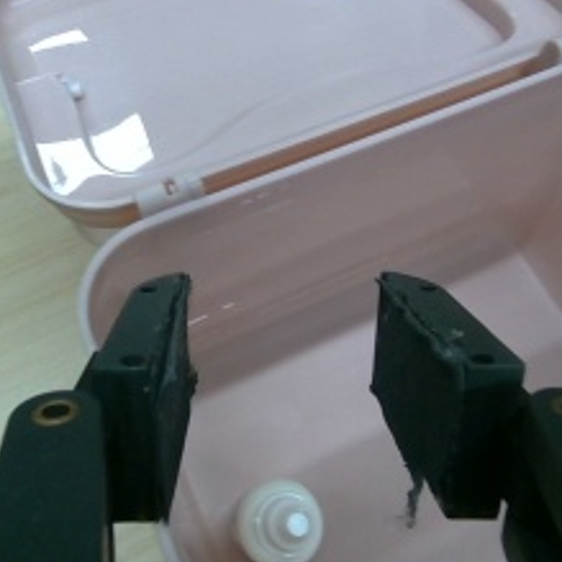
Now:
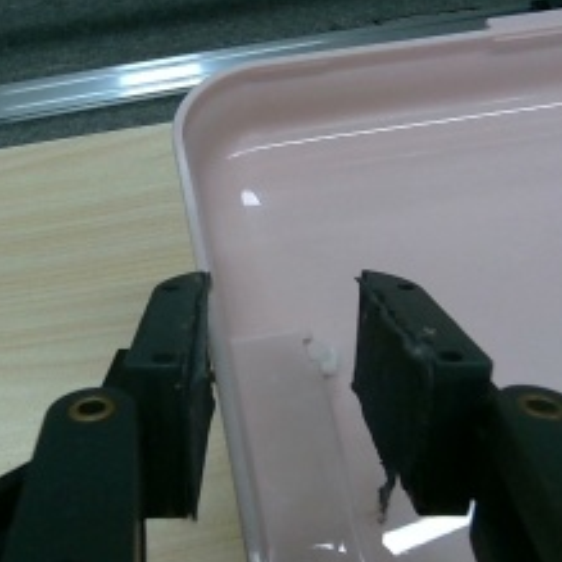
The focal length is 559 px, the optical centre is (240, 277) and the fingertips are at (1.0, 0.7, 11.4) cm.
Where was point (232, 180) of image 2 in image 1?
[20, 20]
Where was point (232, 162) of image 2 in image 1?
[15, 8]
